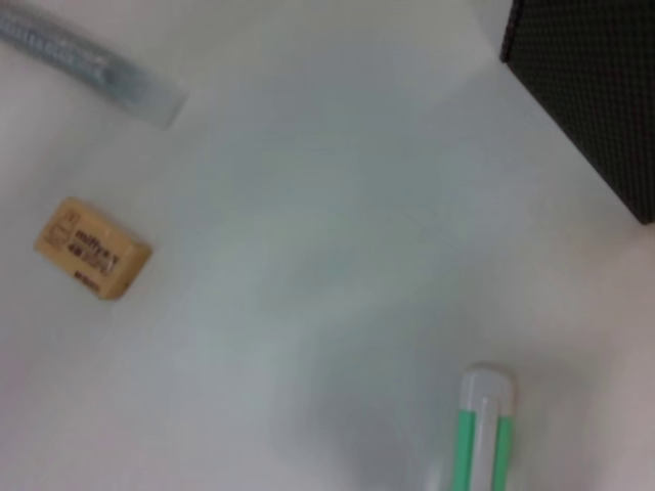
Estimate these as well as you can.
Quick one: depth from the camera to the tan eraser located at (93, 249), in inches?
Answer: about 8.1 inches
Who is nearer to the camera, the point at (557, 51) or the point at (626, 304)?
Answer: the point at (557, 51)
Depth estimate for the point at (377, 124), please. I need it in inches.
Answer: about 8.1 inches
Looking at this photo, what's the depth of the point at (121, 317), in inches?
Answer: about 8.4 inches
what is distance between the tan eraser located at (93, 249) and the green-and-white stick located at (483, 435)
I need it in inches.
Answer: about 5.3 inches
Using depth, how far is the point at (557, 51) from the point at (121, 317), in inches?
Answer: about 6.2 inches
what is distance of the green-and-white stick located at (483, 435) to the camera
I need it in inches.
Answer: about 7.1 inches
